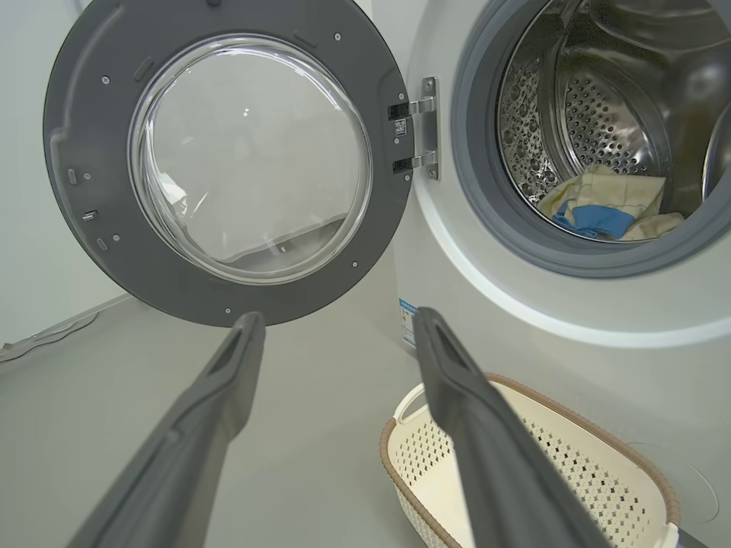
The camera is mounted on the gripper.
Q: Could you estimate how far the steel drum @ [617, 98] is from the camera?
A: approx. 24.9 inches
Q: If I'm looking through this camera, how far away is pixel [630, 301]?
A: approx. 16.2 inches
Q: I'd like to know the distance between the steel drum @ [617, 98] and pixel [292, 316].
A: approx. 24.9 inches
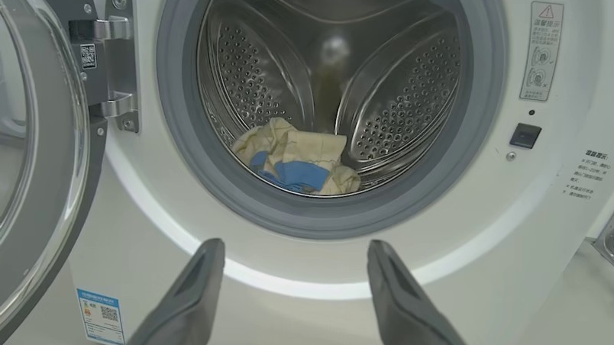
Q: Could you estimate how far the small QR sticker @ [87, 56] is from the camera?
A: approx. 12.2 inches
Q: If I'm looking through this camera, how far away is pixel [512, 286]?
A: approx. 15.7 inches
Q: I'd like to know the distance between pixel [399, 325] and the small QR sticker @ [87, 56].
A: approx. 13.1 inches
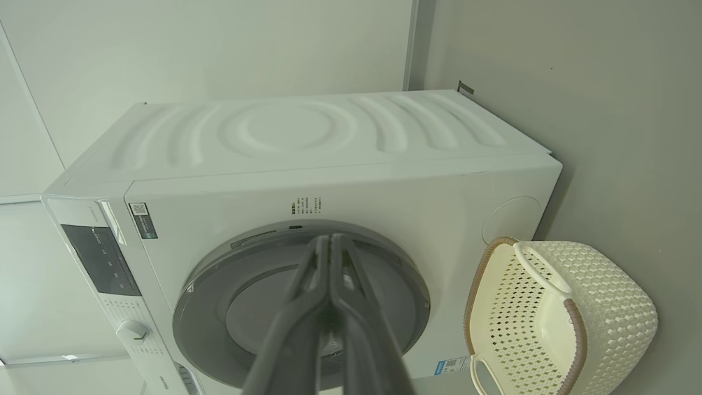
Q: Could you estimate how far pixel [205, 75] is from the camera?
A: approx. 33.4 inches
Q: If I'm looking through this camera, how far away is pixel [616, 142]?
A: approx. 15.5 inches
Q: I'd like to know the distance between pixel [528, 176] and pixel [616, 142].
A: approx. 3.7 inches
